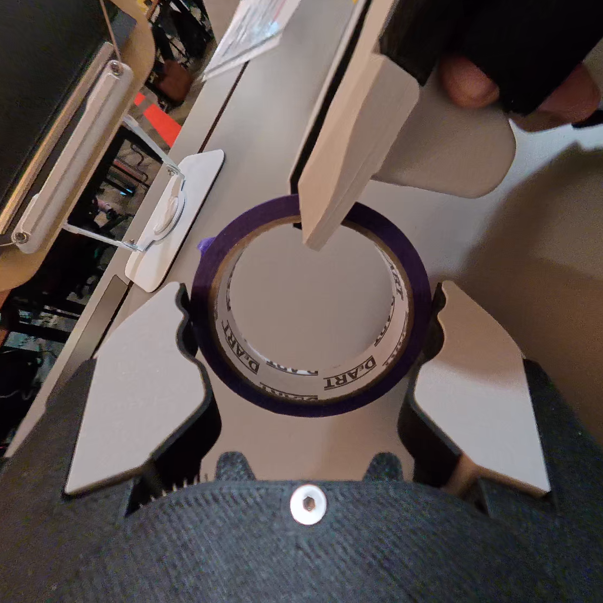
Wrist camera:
Need to know if pixel (x=474, y=458) is further from the camera than pixel (x=182, y=188).
Answer: no
Tell me the distance from the viewpoint to pixel (x=217, y=371). (Unit: m) Just the number.
Answer: 0.129
Where along the depth axis is pixel (x=422, y=54), counting from the camera in m? Just the number.
Answer: 0.068
From the camera, how far is pixel (x=478, y=362) in m? Just the number.
Answer: 0.080
the depth at pixel (x=144, y=235) in m? Just the number.
Answer: 0.509
More than 0.1 m between the camera and pixel (x=240, y=546)?
Answer: no
Please estimate how far pixel (x=478, y=362) lies from pixel (x=240, y=546). (Unit: m) Just the number.
Answer: 0.071
